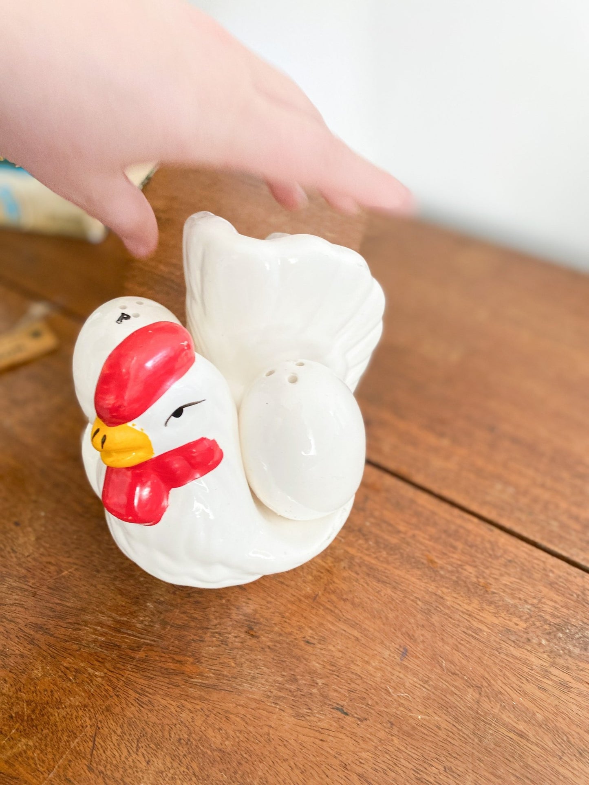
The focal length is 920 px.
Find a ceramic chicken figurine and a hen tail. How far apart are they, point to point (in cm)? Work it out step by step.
Ceramic chicken figurine: pixel (231, 407), depth ≈ 33.6 cm
Hen tail: pixel (278, 302), depth ≈ 34.2 cm
Gap across the image ≈ 4.3 cm
Depth gap = 34.2 − 33.6 = 0.6 cm
Straight-line distance = √(gap across the image² + depth gap²) = √(4.3² + 0.6²) = 4.3 cm
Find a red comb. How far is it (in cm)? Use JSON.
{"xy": [142, 370], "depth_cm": 30.1}
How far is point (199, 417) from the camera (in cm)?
32.0
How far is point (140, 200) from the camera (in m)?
0.335
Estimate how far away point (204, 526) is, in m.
0.338
